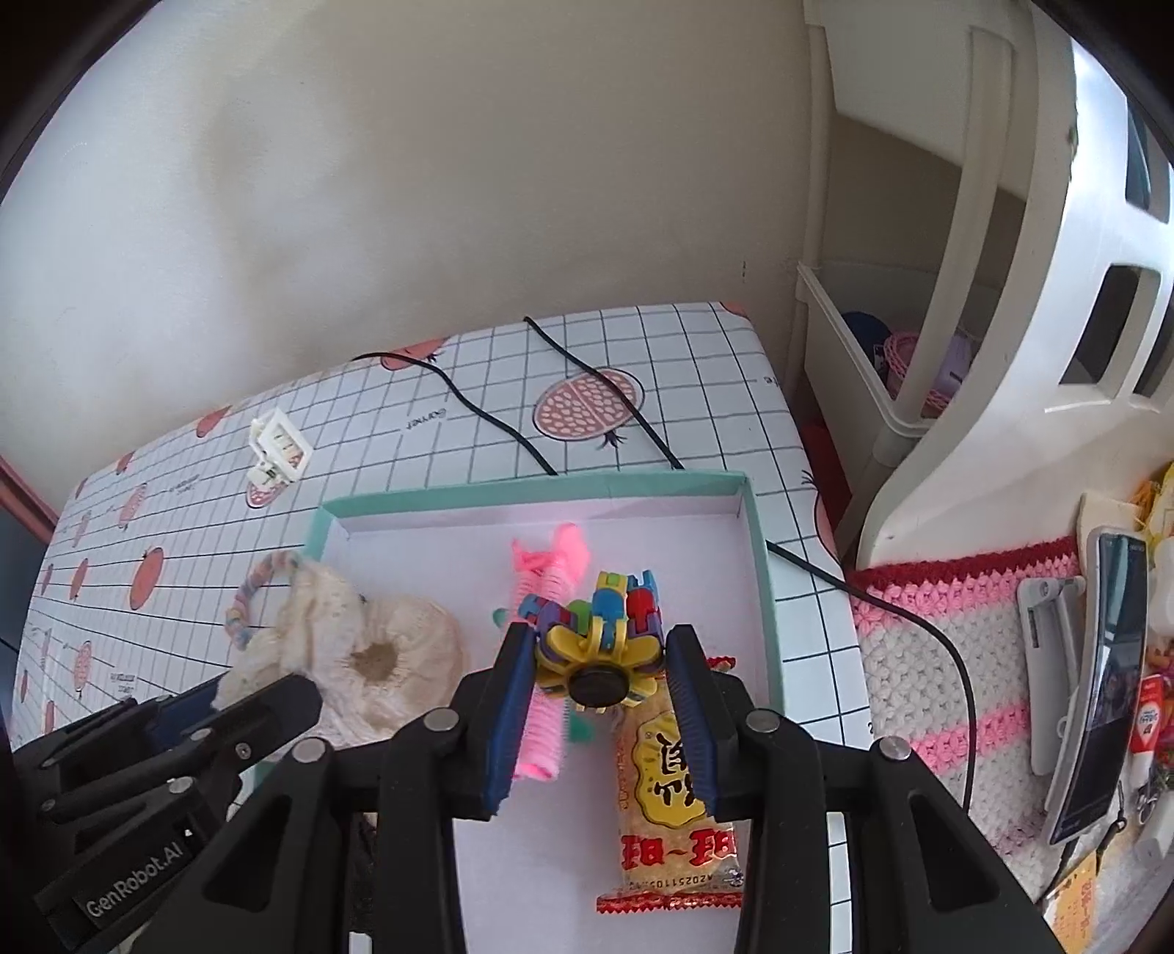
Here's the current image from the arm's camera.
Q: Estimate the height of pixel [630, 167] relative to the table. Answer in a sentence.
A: Pixel [630, 167] is 10.0 cm above the table.
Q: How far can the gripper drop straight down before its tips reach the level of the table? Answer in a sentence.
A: The fingertips are 6.8 cm off the table.
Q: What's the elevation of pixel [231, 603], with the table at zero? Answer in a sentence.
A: Relative to the table, the height of pixel [231, 603] is 0.0 cm.
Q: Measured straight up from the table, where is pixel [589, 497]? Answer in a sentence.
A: Measured up from the table, pixel [589, 497] is at 2.1 cm.
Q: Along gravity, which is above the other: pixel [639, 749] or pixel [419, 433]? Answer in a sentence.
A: Of pixel [639, 749] and pixel [419, 433], pixel [639, 749] is higher.
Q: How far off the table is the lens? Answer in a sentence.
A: The lens's height over the table is 19.6 cm.
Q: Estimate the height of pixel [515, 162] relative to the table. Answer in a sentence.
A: Relative to the table, the height of pixel [515, 162] is 12.0 cm.
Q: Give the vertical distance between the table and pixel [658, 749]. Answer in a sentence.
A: Relative to the table, the height of pixel [658, 749] is 3.2 cm.
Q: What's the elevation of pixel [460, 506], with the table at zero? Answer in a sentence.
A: Pixel [460, 506] is 2.0 cm above the table.
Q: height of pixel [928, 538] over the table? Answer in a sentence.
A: Pixel [928, 538] is 2.1 cm above the table.
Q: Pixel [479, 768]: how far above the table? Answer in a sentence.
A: Pixel [479, 768] is 11.7 cm above the table.
